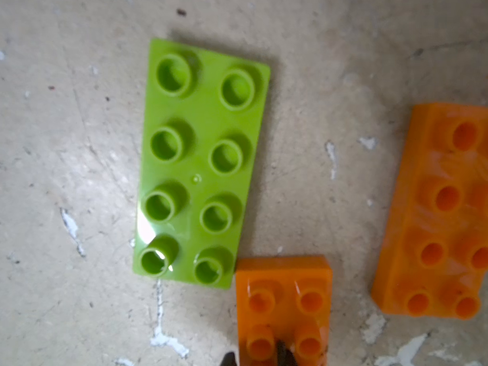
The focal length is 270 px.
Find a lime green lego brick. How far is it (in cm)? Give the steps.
Pixel: (205, 89)
Edge pixels: (141, 155), (251, 174)
Size in pixels = √((251 - 141)² + (174 - 155)²) = 112 px
Real size ≈ 3.1 cm
Distance = focal length × real size / size in pixels = 270 × 3.1 / 112 = 7.5 cm
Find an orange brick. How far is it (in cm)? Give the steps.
Pixel: (469, 147)
Edge pixels: (431, 315), (480, 107)
Size in pixels = √((480 - 431)² + (315 - 107)²) = 214 px
Real size ≈ 6.2 cm
Distance = focal length × real size / size in pixels = 270 × 6.2 / 214 = 7.8 cm
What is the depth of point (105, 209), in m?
0.09
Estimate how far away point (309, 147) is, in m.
0.09
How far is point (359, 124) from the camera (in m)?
0.08
